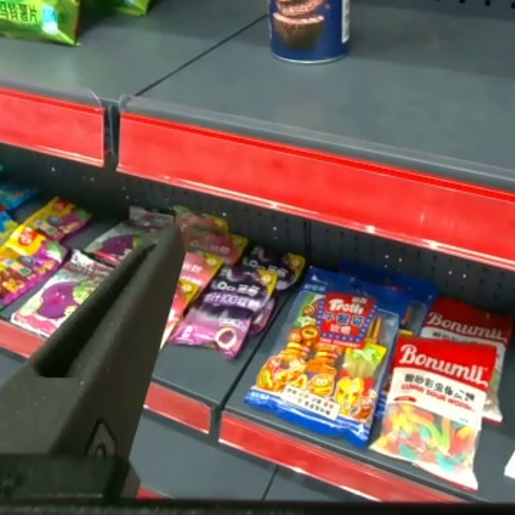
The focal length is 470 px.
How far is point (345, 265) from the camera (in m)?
0.76
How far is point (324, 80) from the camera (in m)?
0.34
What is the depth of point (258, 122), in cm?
28.3
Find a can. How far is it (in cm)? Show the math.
Pixel: (308, 22)
Edge pixels: (271, 31), (348, 31)
Span in pixels = 348 - 271 = 77 px
True span ≈ 5.9 cm
Depth = focal length × true span / span in pixels = 470 × 5.9 / 77 = 36.0 cm
